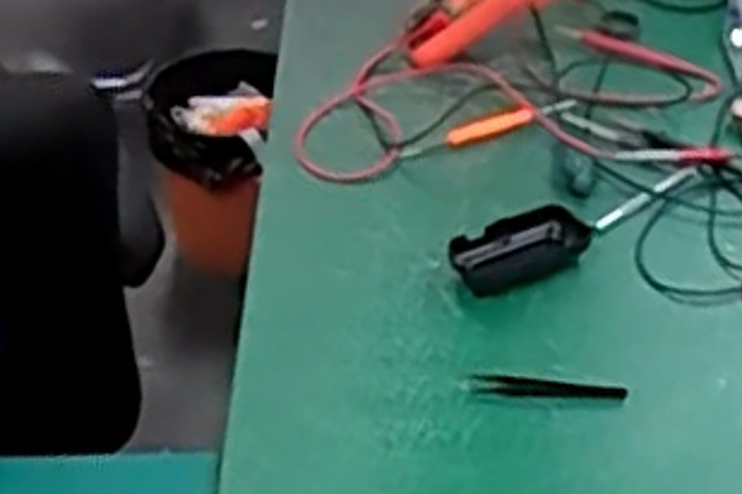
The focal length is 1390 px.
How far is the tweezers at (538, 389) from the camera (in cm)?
94.8
